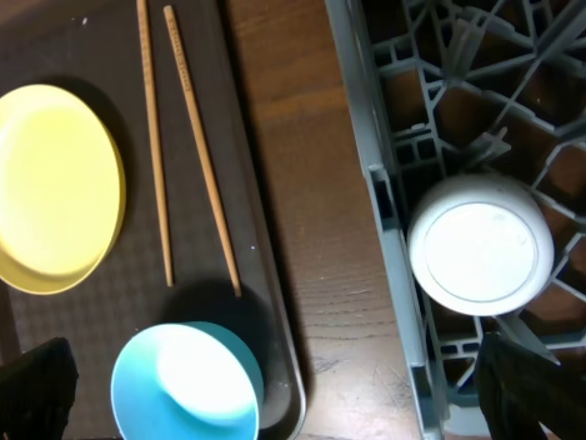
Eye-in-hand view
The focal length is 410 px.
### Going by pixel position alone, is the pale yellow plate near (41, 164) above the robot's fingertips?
Yes.

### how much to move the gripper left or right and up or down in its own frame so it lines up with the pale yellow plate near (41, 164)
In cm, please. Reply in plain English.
It's 21 centimetres to the left and 3 centimetres down.

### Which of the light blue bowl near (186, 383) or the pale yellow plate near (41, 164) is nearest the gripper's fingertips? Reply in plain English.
The closer one is the light blue bowl.

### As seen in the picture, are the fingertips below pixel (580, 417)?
No.

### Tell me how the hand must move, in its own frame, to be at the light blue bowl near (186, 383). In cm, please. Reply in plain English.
In the end effector's own frame, reaching the light blue bowl near (186, 383) takes a move of 7 centimetres to the left, 19 centimetres down and 18 centimetres forward.

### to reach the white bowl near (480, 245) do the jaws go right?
Yes.

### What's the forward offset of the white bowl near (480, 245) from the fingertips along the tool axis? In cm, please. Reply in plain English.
That'd be 8 centimetres.

